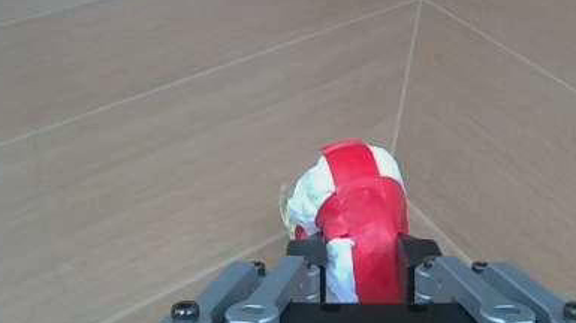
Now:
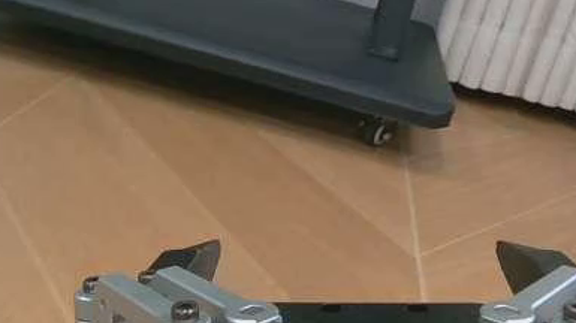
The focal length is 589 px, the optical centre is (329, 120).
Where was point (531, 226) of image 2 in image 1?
out of view
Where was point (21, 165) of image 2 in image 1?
[491, 13]
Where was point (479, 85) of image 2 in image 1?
out of view
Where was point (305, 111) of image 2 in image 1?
out of view
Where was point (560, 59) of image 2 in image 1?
out of view
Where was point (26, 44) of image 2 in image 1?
out of view
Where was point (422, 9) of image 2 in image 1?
out of view
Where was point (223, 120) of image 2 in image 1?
out of view
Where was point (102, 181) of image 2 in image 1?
out of view
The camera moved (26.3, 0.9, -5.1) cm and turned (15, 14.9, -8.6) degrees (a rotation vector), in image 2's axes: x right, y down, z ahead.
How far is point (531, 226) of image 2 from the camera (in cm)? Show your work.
Match in image 1: out of view, so can't triangulate
Estimated depth: about 61.7 cm
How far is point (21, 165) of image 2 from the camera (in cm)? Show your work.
Match in image 1: (491, 13)
Lens distortion: small
With the camera's turn undone = (491, 13) rotated by (-15, -14.9, 8.6) degrees = (335, 183)
Shift in x = 335 - 21 = 314 px
Pixels from centre = 335 - 329 = 6 px
Depth = (focal length * move right - pixels from centre * move ahead) / shift = (589 * 26.3 - 6 * (-5.1)) / 314 = (15490.7 - (-30.6)) / 314 = 15521.3 / 314 = 49.4 cm
